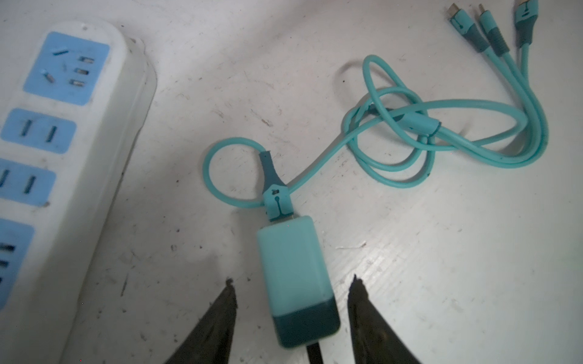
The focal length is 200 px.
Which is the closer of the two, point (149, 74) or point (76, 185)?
point (76, 185)

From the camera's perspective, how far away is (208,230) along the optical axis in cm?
12.2

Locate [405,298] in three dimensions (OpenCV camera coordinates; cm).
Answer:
(6.8, 6.7, 12.1)

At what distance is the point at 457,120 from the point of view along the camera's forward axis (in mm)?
140

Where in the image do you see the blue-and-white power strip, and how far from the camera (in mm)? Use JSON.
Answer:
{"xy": [63, 142], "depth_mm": 98}

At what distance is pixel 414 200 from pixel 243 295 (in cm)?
11.8

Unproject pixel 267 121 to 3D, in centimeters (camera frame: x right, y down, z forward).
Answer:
(-1.5, -3.4, 13.4)

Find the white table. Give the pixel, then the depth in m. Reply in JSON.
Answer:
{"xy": [442, 252], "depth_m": 0.126}

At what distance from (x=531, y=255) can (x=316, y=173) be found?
0.142 m

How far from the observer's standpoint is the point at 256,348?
4.47 inches

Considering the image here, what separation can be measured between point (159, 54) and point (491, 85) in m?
0.233

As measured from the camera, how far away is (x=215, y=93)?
0.446 feet

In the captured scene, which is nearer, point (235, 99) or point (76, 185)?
point (76, 185)

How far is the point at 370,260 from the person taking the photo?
123 mm

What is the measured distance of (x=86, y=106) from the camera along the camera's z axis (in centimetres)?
10.2

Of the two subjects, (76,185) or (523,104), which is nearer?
(76,185)

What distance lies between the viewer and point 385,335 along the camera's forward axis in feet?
0.214

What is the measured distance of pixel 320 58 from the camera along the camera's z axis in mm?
143

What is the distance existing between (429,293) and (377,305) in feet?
0.106
